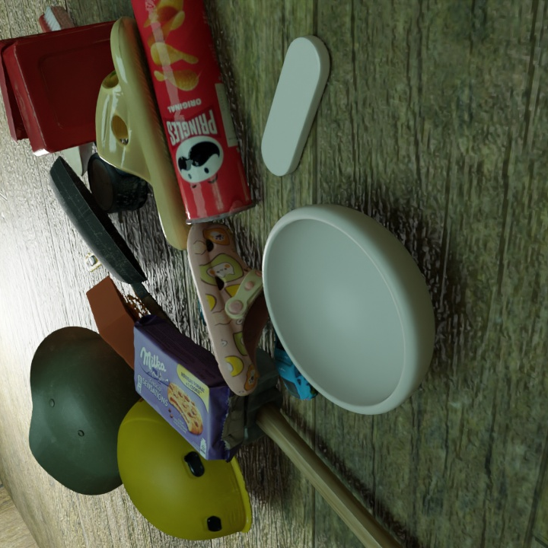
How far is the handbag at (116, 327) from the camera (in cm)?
97.8
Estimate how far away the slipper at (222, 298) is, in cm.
72.9
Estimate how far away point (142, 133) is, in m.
0.714
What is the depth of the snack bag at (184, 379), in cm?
81.2
